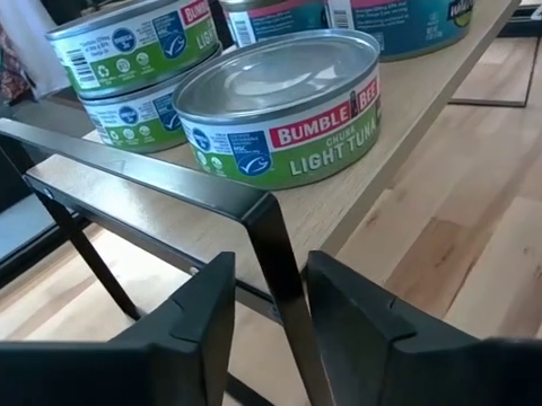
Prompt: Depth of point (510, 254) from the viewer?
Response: Approximately 26.8 centimetres

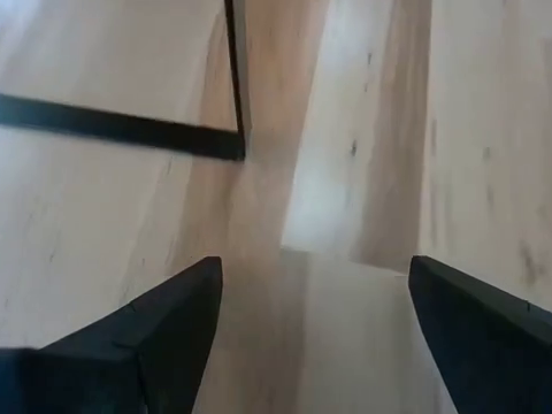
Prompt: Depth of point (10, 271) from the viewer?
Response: Approximately 11.1 centimetres

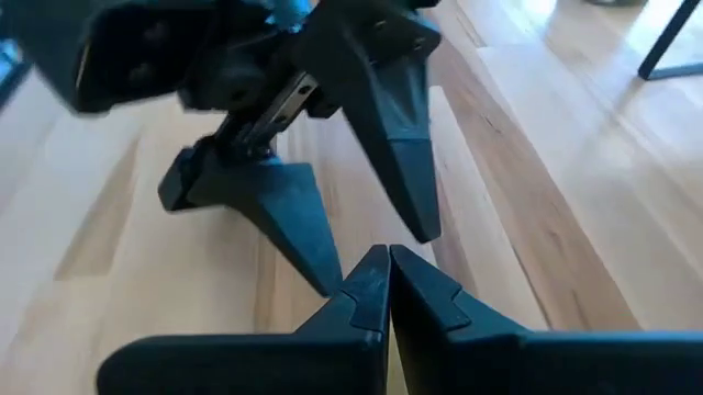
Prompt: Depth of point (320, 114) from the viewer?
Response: Approximately 17.5 centimetres

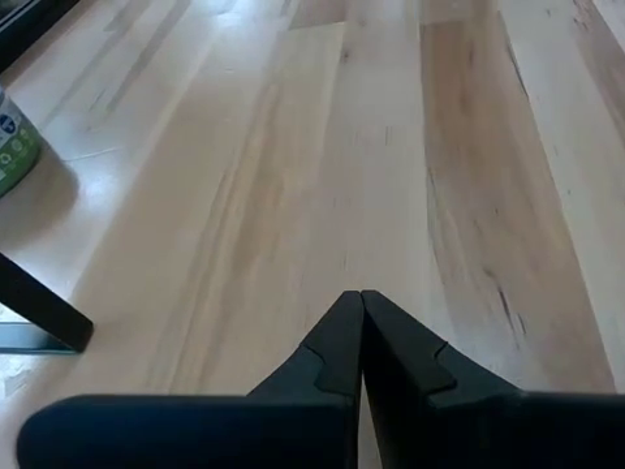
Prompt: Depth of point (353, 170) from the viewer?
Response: Approximately 17.3 centimetres

